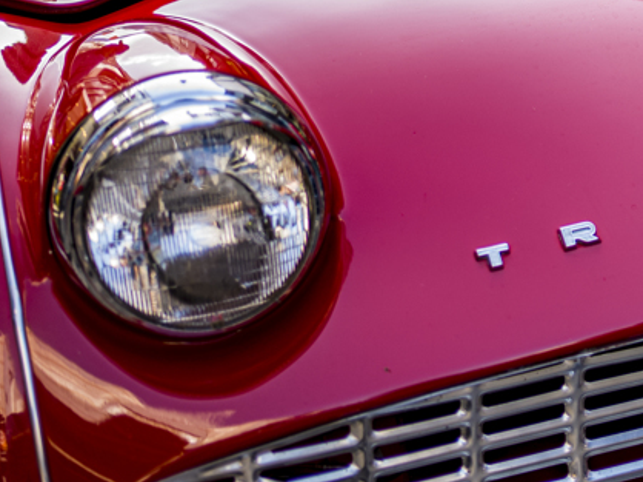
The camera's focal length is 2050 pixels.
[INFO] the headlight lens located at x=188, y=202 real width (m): 0.21
